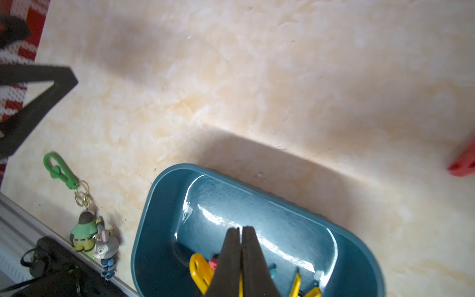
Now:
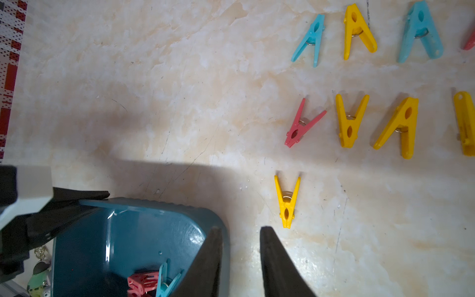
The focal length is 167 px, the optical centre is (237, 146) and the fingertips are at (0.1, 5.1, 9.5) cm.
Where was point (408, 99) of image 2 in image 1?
out of view
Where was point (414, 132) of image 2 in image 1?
out of view
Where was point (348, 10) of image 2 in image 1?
out of view
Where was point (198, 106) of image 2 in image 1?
[339, 93]
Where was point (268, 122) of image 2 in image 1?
[431, 139]
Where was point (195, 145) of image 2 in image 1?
[323, 137]
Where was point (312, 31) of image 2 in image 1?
out of view
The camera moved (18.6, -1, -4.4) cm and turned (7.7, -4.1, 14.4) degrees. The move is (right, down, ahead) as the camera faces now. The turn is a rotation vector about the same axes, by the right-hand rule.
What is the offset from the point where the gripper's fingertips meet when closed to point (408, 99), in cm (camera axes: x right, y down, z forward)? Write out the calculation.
In image 1: out of view, so can't triangulate
Depth by eye ≈ 16.4 cm
Right of the camera ≈ 16.8 cm
Down from the camera ≈ -4.3 cm
From the fingertips = (right, down, depth) - fingertips = (16.8, -4.3, 16.4) - (0.1, 5.1, 9.5) = (16.7, -9.4, 6.9) cm
Between the fingers? no
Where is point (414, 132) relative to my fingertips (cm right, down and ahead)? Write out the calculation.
In image 1: out of view, so can't triangulate
Depth by eye ≈ 16.3 cm
Right of the camera = (x - centre x) × depth / focal length = (414 - 237) × 16.3 / 167 = 17.3 cm
Down from the camera = (y - centre y) × depth / focal length = (132 - 146) × 16.3 / 167 = -1.4 cm
From the fingertips = (right, down, depth) - fingertips = (17.3, -1.4, 16.3) - (0.1, 5.1, 9.5) = (17.2, -6.5, 6.8) cm
Between the fingers? no
